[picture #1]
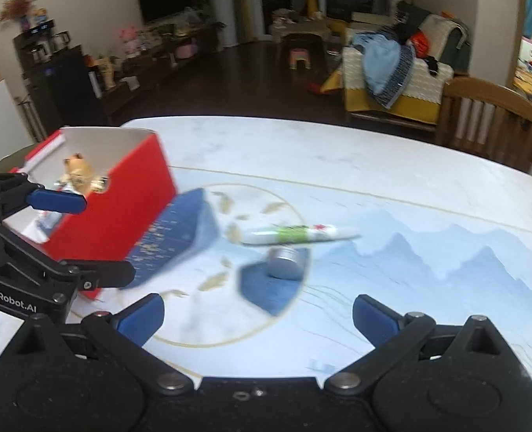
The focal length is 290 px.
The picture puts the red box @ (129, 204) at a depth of 0.342 m.
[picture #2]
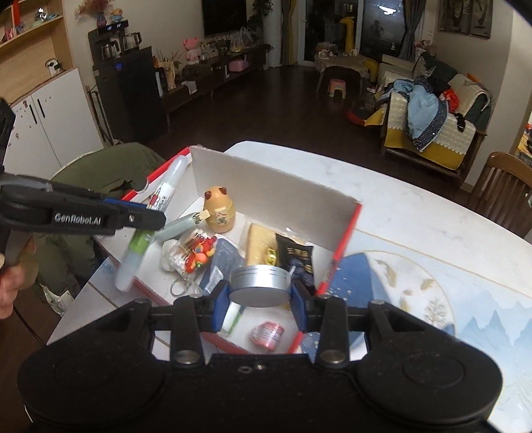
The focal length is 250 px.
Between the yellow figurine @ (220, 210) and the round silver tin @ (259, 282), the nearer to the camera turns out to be the round silver tin.
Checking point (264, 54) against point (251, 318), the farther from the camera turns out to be point (264, 54).
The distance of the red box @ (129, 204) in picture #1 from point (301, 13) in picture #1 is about 4.809 m.
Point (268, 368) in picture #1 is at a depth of 0.246 m.
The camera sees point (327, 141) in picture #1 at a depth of 0.504 m.
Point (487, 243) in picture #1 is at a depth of 0.317 m.
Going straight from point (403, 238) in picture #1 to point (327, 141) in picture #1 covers 0.238 m.
